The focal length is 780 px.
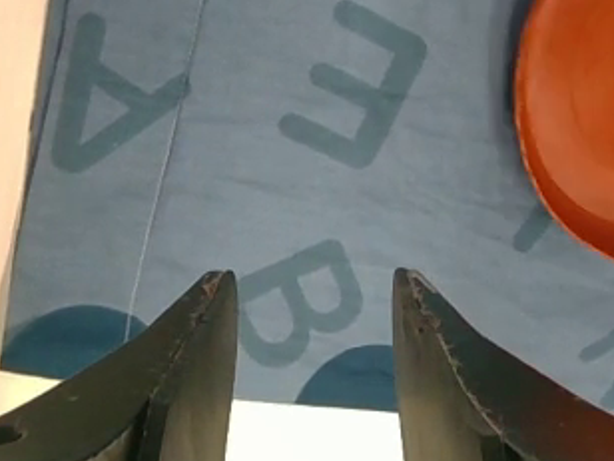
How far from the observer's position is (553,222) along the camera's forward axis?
1.140 feet

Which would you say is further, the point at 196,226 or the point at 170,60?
the point at 196,226

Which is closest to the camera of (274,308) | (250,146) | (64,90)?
(64,90)

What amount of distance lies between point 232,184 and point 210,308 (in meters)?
0.194

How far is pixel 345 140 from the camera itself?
0.314 meters

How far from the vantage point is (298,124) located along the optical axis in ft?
1.012

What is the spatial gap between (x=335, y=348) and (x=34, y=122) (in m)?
0.158

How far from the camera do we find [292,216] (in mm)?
321

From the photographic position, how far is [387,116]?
31.4 centimetres

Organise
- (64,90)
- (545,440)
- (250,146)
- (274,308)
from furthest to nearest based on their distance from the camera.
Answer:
(274,308), (250,146), (64,90), (545,440)

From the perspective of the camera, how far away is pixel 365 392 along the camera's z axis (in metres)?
0.358

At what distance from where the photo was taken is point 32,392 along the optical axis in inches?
13.01

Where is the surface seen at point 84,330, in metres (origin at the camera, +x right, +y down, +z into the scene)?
(-0.091, 0.041, 0.322)

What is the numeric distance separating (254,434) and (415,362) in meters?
0.262

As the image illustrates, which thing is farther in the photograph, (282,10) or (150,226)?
(150,226)

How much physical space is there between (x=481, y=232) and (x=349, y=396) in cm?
9.5

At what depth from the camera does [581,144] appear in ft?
1.101

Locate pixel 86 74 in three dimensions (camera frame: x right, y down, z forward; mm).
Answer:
(-82, -58, 287)

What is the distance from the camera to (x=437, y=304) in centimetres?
12.2

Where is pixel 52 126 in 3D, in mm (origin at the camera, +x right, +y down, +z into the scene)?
(-96, -39, 291)

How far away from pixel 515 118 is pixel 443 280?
0.077 meters

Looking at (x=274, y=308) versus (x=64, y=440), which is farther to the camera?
(x=274, y=308)

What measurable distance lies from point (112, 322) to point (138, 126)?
0.272 feet
